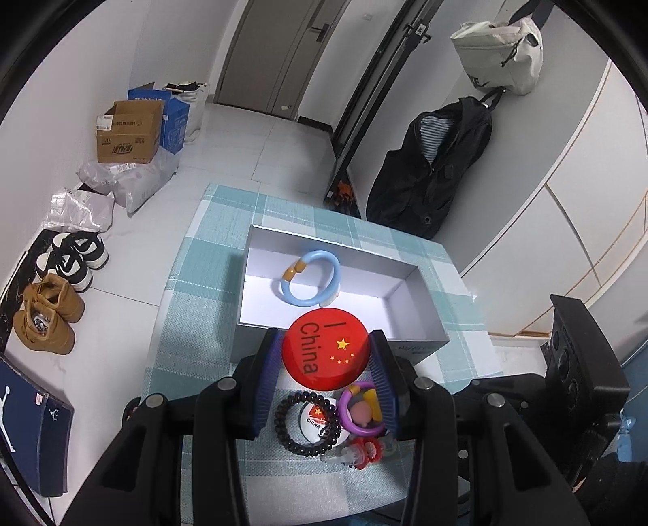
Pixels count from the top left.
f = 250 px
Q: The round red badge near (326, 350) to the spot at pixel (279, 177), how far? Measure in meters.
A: Approximately 1.309 m
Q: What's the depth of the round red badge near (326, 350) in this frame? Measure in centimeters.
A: Approximately 11.1 cm
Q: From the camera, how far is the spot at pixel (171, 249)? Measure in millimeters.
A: Approximately 716 mm
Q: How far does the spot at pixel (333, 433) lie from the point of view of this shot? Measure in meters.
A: Approximately 0.163 m
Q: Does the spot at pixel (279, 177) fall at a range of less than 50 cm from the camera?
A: No
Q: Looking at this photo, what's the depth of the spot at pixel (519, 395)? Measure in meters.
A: Approximately 0.132 m
